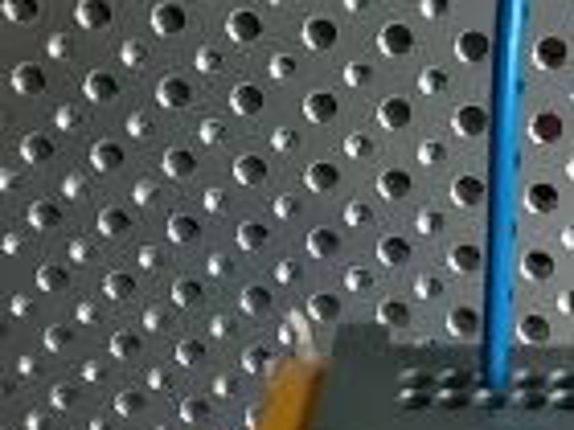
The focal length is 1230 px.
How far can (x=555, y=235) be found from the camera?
325 mm

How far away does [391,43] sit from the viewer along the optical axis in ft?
1.05

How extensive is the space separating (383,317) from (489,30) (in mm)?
92

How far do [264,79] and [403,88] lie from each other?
37 millimetres

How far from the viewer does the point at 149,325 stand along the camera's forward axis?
0.38m

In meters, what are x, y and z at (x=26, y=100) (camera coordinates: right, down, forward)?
(-0.069, -0.031, 0.355)

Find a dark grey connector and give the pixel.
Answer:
(530,415)

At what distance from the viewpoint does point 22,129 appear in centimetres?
35.9

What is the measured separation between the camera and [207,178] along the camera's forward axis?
34.9 cm

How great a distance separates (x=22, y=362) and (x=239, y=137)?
0.11 metres

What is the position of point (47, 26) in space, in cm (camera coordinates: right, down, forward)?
(-6.2, -5.0, 34.4)

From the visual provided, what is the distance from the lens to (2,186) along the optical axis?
1.214ft

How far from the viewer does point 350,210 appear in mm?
342

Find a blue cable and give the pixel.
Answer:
(518, 26)

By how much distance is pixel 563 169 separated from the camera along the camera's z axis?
0.32 metres

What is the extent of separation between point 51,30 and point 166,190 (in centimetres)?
5.1

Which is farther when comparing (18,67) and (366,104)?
(18,67)
